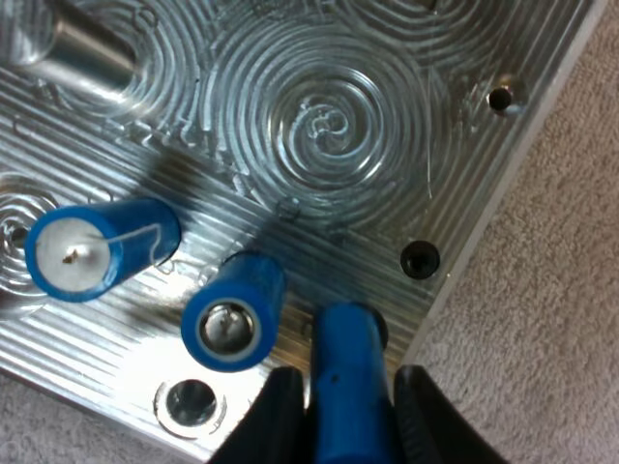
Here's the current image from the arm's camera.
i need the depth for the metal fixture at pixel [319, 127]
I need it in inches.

6.1 inches

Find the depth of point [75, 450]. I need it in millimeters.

223 millimeters

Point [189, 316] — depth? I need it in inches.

4.4 inches

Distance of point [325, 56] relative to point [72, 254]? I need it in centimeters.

8.2 centimeters

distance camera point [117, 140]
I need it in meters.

0.156 meters

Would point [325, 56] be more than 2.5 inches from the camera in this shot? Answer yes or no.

yes

